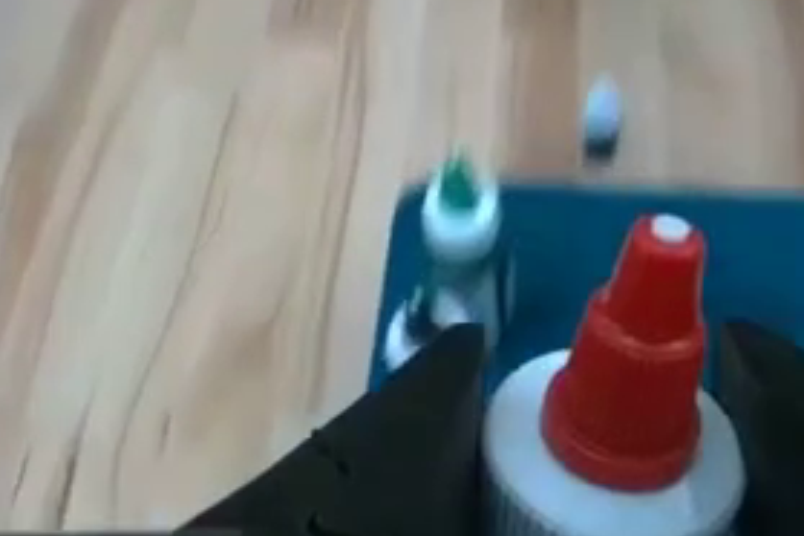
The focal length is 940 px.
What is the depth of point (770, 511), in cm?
8.5
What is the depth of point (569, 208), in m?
0.386
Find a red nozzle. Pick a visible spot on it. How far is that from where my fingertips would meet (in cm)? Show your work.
Where the fingertips would meet: pixel (611, 367), depth ≈ 11.0 cm
Red nozzle: pixel (623, 387), depth ≈ 8.5 cm
Forward = object depth - fingertip depth = 8.5 - 11.0 = -2.5 cm
Right of the fingertips ≈ -0.1 cm
Down from the fingertips ≈ -0.2 cm
Straight-line distance = √(forward² + right² + down²) = √((-2.5)² + (-0.1)² + (-0.2)²) = 2.5 cm
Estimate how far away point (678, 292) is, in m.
0.083
